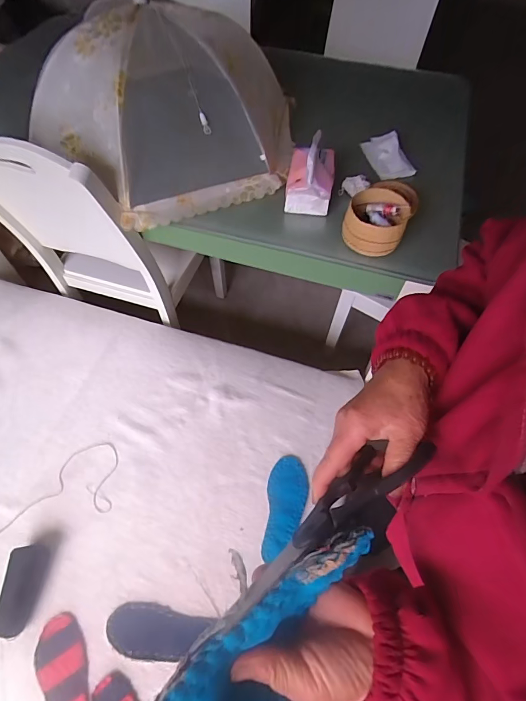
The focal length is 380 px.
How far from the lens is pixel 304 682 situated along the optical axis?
9.51 inches

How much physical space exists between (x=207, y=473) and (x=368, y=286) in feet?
1.763

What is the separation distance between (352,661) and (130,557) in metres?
0.637

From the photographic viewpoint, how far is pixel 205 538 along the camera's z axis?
2.572ft

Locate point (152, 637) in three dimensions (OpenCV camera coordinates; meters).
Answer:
(-0.204, 0.529, 0.697)

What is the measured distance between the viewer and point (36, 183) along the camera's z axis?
0.748m

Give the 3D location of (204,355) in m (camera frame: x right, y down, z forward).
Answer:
(-0.159, 0.015, 1.029)

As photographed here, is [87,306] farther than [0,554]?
Yes

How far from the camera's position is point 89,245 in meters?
0.983

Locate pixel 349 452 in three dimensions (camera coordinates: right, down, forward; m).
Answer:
(0.071, 0.083, 0.310)

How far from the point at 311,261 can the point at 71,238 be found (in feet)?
2.082

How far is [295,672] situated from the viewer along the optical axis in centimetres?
24.4

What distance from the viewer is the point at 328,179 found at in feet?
2.455

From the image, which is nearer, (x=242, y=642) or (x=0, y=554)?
(x=242, y=642)

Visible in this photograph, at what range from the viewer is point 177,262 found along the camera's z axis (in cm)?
115.1

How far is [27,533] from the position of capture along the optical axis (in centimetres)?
79.0

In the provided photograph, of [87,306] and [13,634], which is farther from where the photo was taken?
[87,306]

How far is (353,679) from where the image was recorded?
0.798 ft

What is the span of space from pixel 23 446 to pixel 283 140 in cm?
101.2

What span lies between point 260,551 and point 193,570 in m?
0.137

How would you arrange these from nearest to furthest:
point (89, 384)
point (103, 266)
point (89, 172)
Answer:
point (89, 172), point (89, 384), point (103, 266)

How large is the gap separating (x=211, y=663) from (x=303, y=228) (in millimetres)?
717

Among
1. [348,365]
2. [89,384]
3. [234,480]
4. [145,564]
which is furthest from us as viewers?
[348,365]
